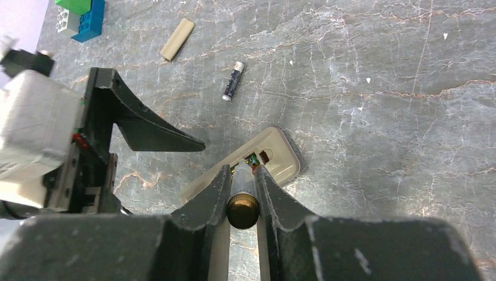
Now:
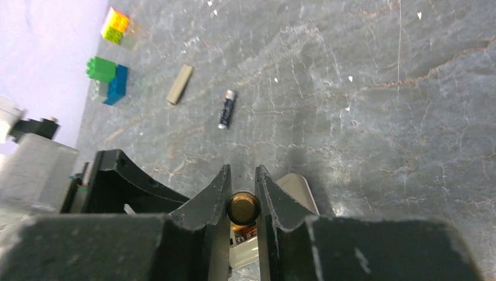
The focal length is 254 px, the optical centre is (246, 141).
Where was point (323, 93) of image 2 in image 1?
[338, 88]
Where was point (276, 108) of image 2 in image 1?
[287, 91]
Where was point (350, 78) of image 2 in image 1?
[368, 80]
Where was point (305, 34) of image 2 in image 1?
[329, 22]
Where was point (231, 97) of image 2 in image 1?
[239, 69]
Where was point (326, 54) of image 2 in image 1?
[348, 49]
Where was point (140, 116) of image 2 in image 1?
[121, 63]
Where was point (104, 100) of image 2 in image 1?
[73, 35]
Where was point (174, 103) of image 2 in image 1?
[168, 59]
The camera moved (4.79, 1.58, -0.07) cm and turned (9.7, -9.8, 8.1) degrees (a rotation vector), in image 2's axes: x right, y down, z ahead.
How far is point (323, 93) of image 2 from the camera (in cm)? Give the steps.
Match in image 1: (338, 88)
Lens distortion: small
With the camera's turn undone = (338, 88) rotated by (-9.7, 9.8, -8.1) degrees = (382, 113)
Parallax in x = 382 - 323 = 59 px
Pixels from centre = 382 - 246 = 136 px
Depth = (focal length * move right - pixels from centre * move ahead) / parallax = (254 * 4.79 - 136 * (-0.07)) / 59 = (1216.66 - (-9.52)) / 59 = 1226.18 / 59 = 20.8 cm
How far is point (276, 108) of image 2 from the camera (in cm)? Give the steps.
Match in image 1: (287, 91)
Lens distortion: small
With the camera's turn undone = (287, 91) rotated by (-9.7, 9.8, -8.1) degrees = (327, 125)
Parallax in x = 327 - 276 = 51 px
Pixels from centre = 327 - 246 = 81 px
Depth = (focal length * move right - pixels from centre * move ahead) / parallax = (254 * 4.79 - 81 * (-0.07)) / 51 = (1216.66 - (-5.67)) / 51 = 1222.33 / 51 = 24.0 cm
